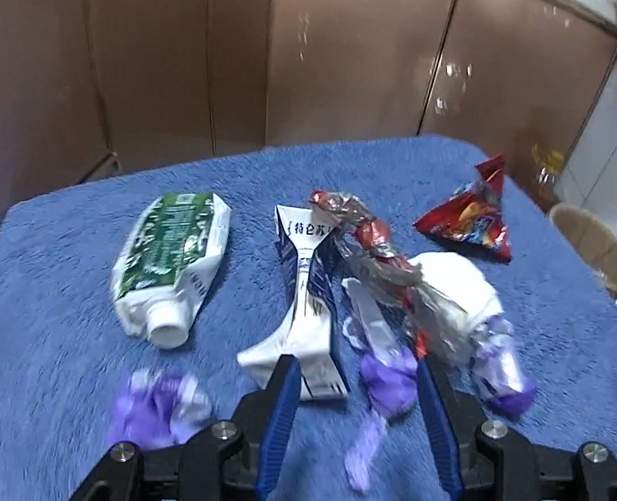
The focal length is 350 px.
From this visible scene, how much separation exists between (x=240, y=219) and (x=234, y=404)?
0.153m

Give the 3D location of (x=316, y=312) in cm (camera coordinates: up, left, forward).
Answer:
(-3.3, -0.4, 18.2)

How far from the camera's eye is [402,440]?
17.2 cm

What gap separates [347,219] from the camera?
0.736 ft

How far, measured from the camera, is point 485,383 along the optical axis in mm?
182

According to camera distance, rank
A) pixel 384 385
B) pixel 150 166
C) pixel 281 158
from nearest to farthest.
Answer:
1. pixel 384 385
2. pixel 281 158
3. pixel 150 166

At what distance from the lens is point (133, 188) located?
0.310 meters

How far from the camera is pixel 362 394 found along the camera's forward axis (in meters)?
0.192

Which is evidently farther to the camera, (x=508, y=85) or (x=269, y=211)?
(x=508, y=85)

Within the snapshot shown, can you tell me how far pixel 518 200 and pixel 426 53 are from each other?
59.8 centimetres

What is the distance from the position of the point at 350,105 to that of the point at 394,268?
32.16 inches

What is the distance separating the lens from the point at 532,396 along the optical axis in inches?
6.50

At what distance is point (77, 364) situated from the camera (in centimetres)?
18.9

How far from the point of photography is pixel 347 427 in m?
0.178

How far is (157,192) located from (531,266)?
352mm

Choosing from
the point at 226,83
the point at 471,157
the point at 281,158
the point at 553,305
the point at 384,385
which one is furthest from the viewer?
the point at 226,83

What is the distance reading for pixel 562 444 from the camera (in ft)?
0.524

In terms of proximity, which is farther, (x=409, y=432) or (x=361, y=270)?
(x=361, y=270)

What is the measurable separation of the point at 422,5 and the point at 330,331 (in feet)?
2.748

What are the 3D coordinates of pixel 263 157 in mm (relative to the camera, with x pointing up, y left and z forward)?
(95, 48, 350)

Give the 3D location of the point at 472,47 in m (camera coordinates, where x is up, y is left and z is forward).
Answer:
(0.513, -0.382, 0.687)

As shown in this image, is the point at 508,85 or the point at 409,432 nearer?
the point at 409,432

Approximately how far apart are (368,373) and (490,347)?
3.09 inches
